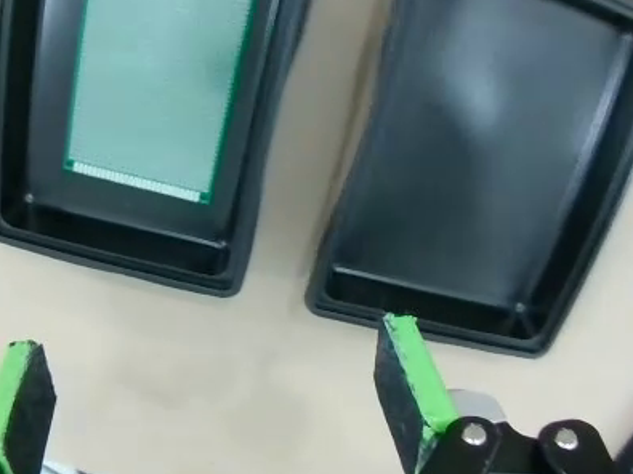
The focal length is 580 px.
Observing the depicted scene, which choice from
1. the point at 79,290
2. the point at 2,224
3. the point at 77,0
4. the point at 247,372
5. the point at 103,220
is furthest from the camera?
the point at 247,372

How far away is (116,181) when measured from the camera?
0.939 ft

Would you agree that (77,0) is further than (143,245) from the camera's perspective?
No

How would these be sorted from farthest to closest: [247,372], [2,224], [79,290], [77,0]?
[247,372]
[79,290]
[2,224]
[77,0]

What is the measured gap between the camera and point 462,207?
0.962 feet

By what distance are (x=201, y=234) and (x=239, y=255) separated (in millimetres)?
35

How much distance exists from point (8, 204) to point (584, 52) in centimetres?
30.0

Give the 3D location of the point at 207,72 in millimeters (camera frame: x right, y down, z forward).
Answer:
(-50, -77, 260)

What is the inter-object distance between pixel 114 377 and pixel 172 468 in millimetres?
92

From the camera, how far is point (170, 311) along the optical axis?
325 mm

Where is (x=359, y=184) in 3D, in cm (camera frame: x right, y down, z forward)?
(1.9, -2.3, 25.6)

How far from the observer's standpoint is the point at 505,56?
0.256m

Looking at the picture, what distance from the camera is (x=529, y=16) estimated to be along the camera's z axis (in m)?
0.247

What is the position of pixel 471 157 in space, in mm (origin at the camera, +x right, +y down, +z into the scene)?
(78, -38, 281)

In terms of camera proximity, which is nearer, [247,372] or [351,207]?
[351,207]

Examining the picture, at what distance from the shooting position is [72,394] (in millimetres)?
360

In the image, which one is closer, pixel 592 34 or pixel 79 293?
pixel 592 34

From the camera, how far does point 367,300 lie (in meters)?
0.299

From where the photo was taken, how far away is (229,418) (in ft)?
1.197

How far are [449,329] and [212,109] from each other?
165 mm

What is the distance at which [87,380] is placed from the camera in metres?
0.352

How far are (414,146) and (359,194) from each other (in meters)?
0.042
